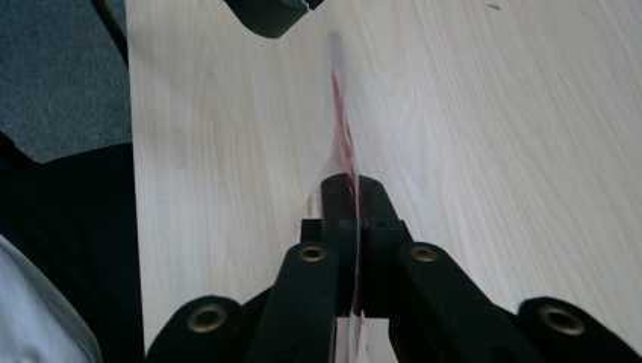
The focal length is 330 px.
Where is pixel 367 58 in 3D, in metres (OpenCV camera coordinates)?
(0.046, -0.120, 0.321)

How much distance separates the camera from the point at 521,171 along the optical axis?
30.2 cm

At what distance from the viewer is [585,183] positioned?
12.02 inches

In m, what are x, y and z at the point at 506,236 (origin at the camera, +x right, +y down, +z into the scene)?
(0.161, 0.048, 0.283)

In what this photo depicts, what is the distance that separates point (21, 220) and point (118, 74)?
2.639 feet

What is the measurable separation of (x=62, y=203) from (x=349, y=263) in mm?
355

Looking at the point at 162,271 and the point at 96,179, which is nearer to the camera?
the point at 162,271

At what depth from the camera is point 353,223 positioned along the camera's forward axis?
82 mm

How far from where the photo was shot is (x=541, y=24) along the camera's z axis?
356mm

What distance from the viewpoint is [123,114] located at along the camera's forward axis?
92.7cm

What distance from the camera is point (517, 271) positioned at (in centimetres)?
27.5

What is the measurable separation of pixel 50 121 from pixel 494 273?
3.658 feet

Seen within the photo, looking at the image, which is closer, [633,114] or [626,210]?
[626,210]

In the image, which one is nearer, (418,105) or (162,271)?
(162,271)

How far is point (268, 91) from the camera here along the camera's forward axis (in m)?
0.30

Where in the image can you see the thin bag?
(341, 129)

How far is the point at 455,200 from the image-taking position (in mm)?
288

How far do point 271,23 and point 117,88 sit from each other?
40.99 inches
